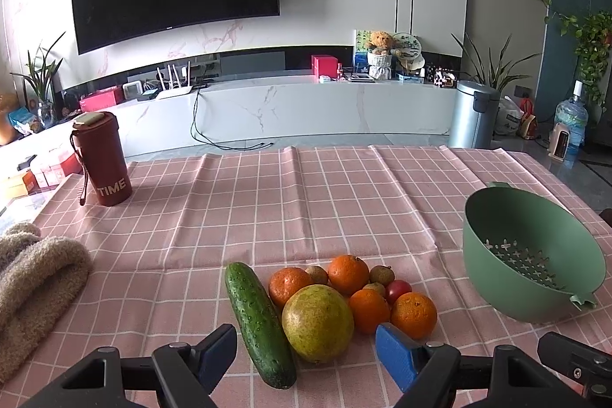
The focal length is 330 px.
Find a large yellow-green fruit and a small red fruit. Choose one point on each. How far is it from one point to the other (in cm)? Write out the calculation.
Large yellow-green fruit: pixel (317, 318), depth ≈ 26.1 cm
Small red fruit: pixel (398, 288), depth ≈ 33.2 cm
Difference in the image plane ≈ 8.8 cm
Depth difference = 33.2 − 26.1 = 7.1 cm
Total distance = √(difference in the image plane² + depth difference²) = √(8.8² + 7.1²) = 11.3 cm
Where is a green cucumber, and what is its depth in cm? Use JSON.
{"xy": [266, 341], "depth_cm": 27.1}
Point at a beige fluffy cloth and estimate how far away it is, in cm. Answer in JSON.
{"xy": [28, 266], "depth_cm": 28.5}
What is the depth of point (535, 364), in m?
0.077
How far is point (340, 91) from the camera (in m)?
1.635
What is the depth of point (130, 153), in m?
1.675
